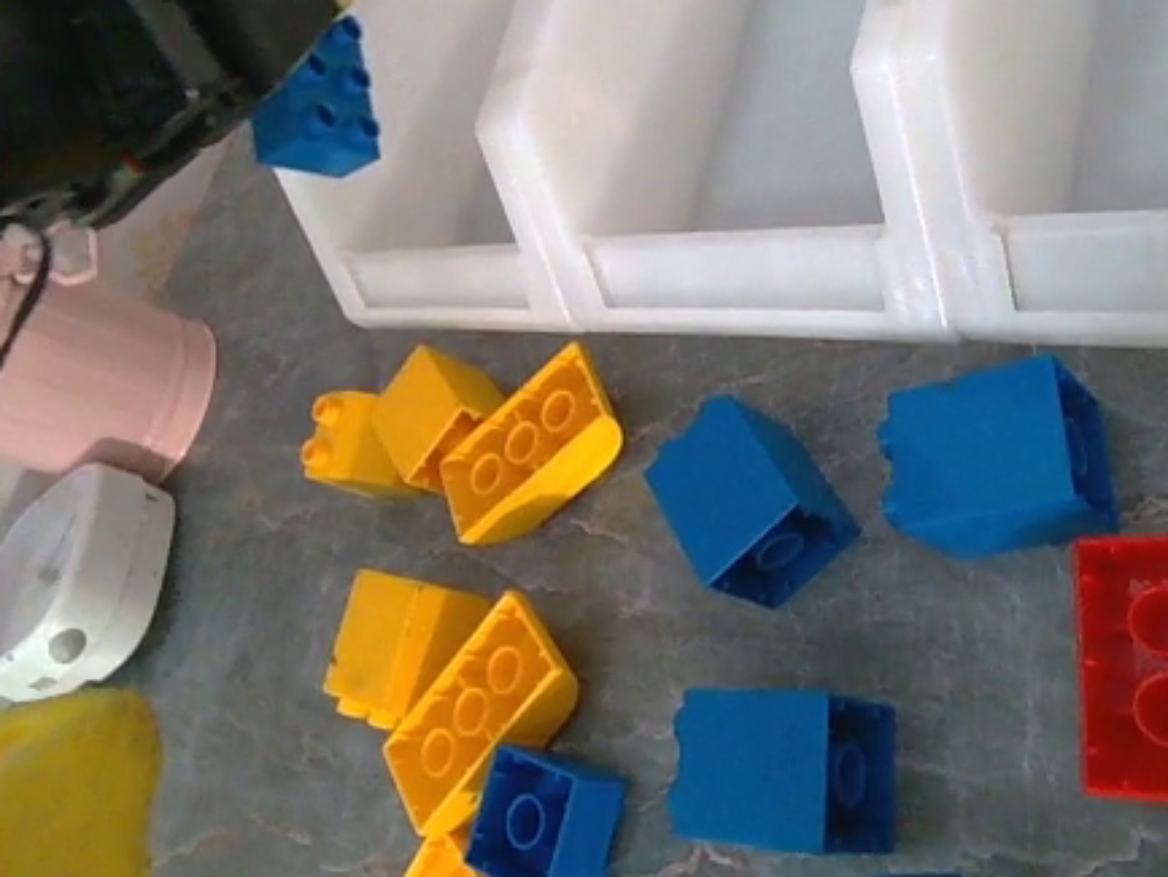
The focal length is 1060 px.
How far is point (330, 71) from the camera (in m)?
0.299
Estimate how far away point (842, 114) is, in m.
0.318
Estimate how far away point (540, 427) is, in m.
0.324
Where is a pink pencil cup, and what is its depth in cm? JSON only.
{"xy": [103, 379], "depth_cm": 46.1}
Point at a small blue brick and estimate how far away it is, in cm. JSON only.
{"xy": [759, 516], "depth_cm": 24.9}
